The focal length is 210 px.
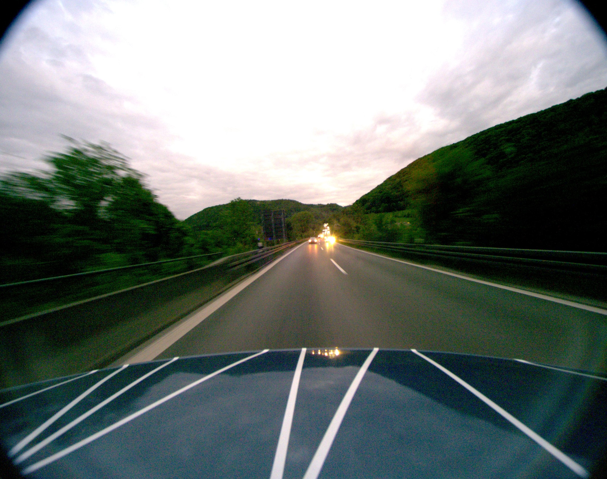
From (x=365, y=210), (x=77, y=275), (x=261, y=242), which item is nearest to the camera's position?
(x=77, y=275)

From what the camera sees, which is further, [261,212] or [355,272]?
[261,212]

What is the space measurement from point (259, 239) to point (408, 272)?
119 feet

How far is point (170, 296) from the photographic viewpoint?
14.2ft

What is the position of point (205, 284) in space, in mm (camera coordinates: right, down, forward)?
(-2700, 1165, 5804)

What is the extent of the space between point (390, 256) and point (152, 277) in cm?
1775

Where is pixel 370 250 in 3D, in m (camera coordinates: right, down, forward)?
(7.02, 0.95, 22.89)

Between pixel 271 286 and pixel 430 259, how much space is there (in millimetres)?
8126

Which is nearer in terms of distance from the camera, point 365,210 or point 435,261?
point 435,261

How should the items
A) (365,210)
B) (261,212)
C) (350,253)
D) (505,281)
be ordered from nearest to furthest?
(505,281), (350,253), (261,212), (365,210)

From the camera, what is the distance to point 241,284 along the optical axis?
807cm

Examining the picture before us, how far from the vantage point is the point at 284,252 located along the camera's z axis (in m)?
23.1

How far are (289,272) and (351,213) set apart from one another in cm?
7058

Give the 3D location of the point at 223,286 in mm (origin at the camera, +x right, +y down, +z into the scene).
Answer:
(-2625, 1419, 6846)

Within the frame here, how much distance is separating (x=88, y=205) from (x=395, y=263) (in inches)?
1014

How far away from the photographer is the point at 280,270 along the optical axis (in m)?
11.5

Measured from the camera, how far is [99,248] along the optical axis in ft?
56.3

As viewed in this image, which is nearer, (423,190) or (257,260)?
(257,260)

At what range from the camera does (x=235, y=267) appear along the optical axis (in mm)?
8100

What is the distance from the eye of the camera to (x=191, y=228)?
25.4 m

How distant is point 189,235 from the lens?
2434 cm

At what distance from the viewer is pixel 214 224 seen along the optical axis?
4874 centimetres

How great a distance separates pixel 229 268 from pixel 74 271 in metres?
11.7
